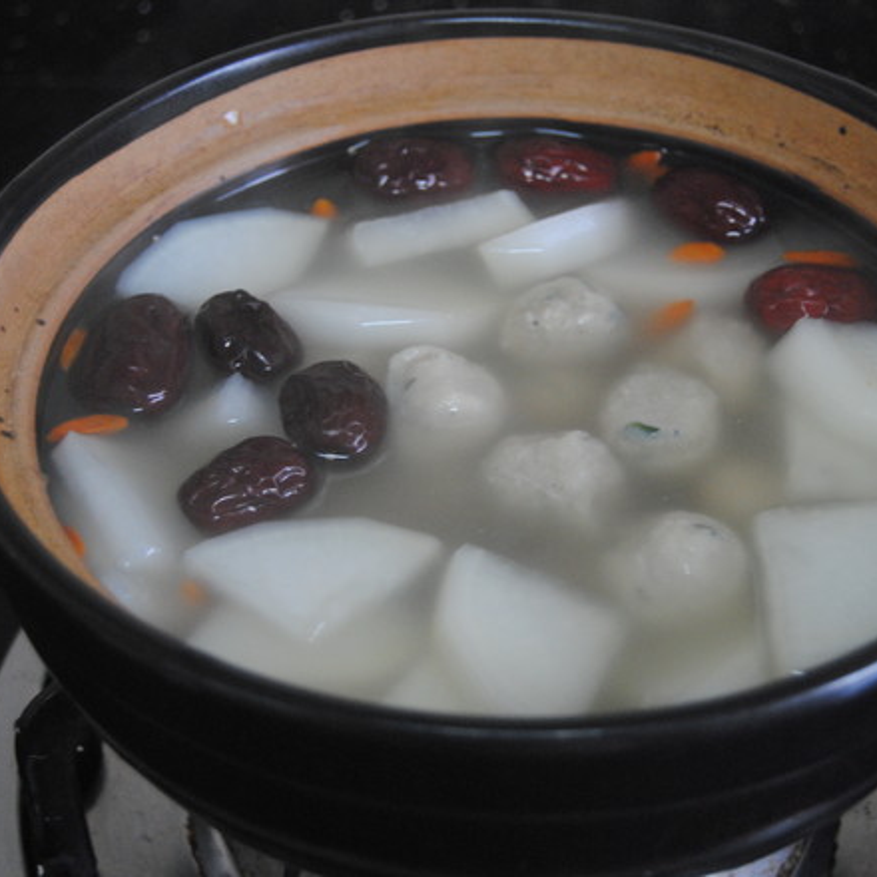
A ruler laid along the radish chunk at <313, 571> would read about 5.1 centimeters.
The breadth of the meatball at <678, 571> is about 3.0 centimeters.
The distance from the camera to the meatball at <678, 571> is 45.7 centimeters.
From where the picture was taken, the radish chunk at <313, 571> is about 45.8 centimeters away.
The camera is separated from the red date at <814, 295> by 51.2 centimeters.
